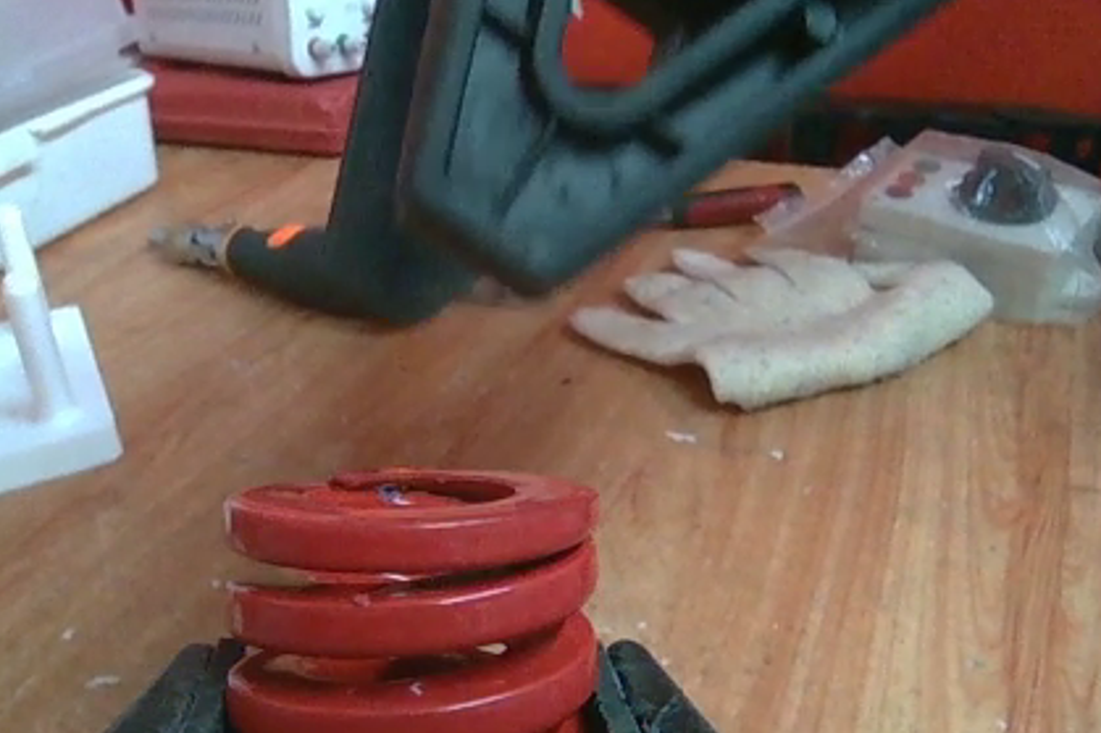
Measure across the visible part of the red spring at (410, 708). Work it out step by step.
Real span ≈ 2.4 cm
Endpoints: (231, 710), (583, 708)
Span in the image = √((583 - 231)² + (710 - 708)²) = 352 px
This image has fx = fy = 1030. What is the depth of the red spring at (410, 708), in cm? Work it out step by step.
Depth = focal length · real span / span in the image = 1030 · 2.4 / 352 = 7.0 cm
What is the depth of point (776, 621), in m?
0.292
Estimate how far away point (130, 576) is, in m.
0.334
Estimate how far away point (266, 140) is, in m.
0.701
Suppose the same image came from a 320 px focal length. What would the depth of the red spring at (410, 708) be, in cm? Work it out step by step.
Depth = focal length · real span / span in the image = 320 · 2.4 / 352 = 2.2 cm
